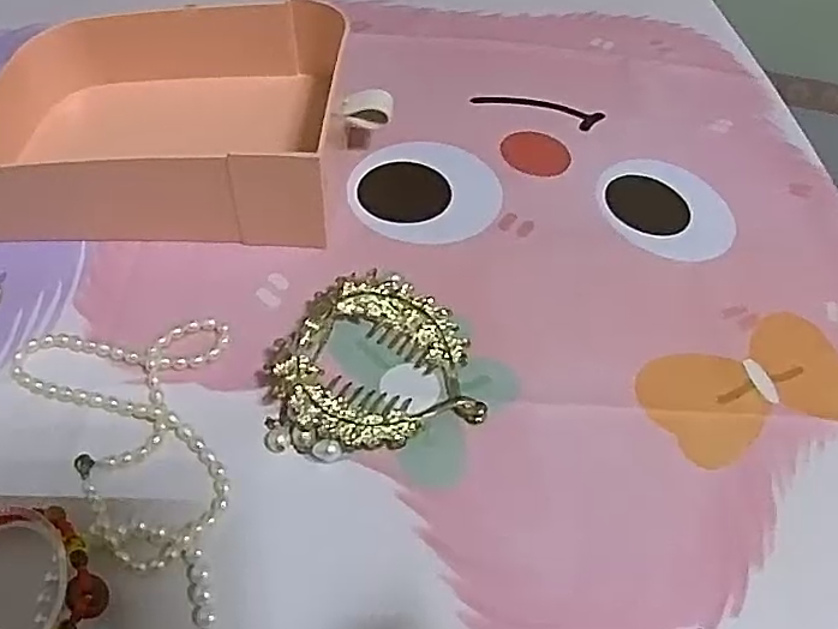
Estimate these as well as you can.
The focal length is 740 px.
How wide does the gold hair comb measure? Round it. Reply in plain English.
About 3 in.
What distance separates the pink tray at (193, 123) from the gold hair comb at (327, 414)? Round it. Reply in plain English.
About 7 in.
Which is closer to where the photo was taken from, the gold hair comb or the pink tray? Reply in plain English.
That would be the gold hair comb.
